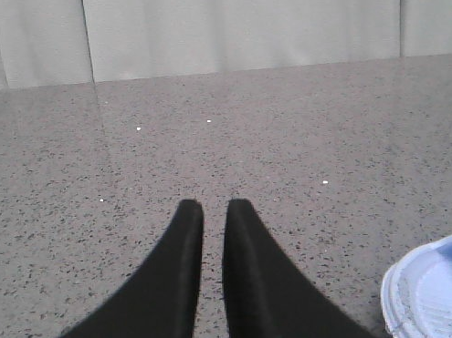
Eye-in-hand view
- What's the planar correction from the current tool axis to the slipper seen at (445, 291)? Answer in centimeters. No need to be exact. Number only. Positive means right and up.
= (10, -8)
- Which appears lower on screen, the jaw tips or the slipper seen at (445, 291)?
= the slipper seen at (445, 291)
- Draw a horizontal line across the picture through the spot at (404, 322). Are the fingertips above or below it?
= above
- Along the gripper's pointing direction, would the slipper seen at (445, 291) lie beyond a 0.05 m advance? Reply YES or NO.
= YES
